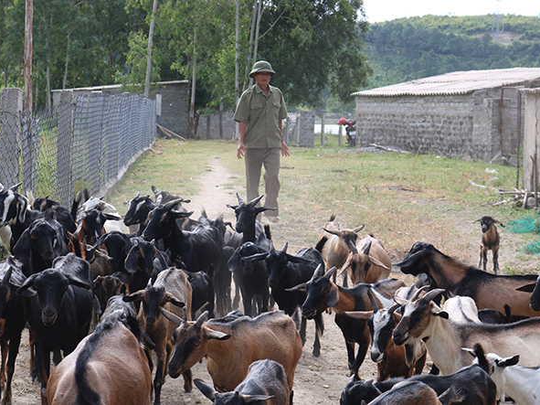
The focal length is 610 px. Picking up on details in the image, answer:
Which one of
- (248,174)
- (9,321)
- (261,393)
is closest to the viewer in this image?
(261,393)

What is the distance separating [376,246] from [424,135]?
706 inches

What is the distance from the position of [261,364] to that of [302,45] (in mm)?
30770

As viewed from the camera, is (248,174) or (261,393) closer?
(261,393)

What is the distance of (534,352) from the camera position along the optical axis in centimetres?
409

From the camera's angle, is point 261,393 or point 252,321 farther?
point 252,321

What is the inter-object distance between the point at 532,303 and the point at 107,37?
3921 cm

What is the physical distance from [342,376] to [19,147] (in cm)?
409

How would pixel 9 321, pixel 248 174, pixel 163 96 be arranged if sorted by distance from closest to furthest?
pixel 9 321, pixel 248 174, pixel 163 96

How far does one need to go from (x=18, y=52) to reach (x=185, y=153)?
18710 millimetres

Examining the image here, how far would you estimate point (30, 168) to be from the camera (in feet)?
22.4

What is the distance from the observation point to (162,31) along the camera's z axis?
29.8m

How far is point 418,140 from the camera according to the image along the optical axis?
79.5 ft

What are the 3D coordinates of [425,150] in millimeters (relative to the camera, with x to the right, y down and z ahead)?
(6051, -2030, 23818)

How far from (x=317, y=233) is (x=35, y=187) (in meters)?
4.14

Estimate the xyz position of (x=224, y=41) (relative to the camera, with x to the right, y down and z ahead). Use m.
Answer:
(-2.28, -8.01, 30.30)

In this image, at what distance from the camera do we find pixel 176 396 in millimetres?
4511

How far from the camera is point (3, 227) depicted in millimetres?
5452

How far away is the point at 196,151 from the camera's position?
23074 mm

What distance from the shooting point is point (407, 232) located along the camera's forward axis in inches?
359

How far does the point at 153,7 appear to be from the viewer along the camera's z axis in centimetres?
2707

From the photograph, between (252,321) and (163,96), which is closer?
(252,321)

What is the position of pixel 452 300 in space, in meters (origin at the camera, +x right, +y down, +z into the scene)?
(1.44, 0.77, 4.81)
